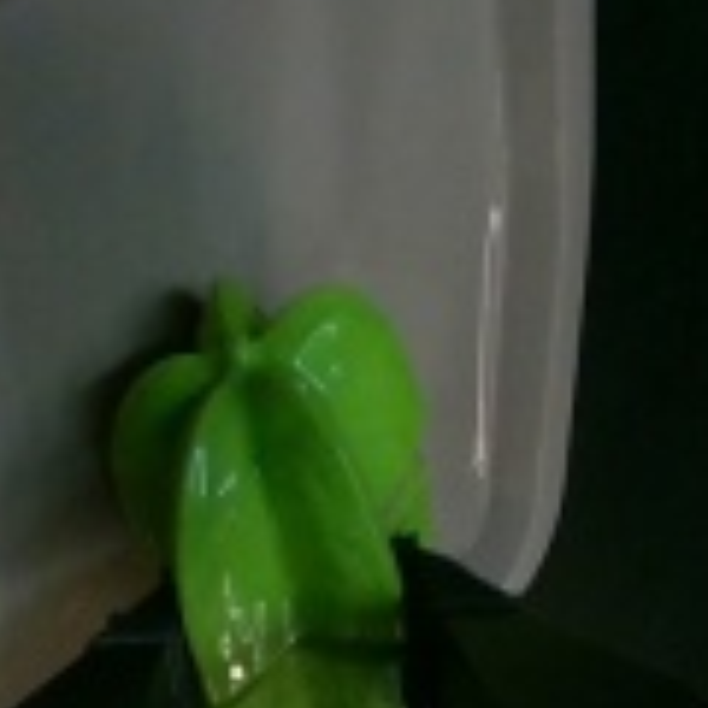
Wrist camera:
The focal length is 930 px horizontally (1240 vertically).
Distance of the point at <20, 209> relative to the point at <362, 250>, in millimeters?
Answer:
64 millimeters
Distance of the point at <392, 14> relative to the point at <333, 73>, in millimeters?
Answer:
14 millimeters
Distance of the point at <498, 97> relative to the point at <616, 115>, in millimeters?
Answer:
46 millimeters
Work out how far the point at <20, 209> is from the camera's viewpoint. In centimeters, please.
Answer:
12.0 centimeters
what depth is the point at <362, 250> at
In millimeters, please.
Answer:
165 millimeters
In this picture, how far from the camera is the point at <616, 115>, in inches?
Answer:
8.4 inches
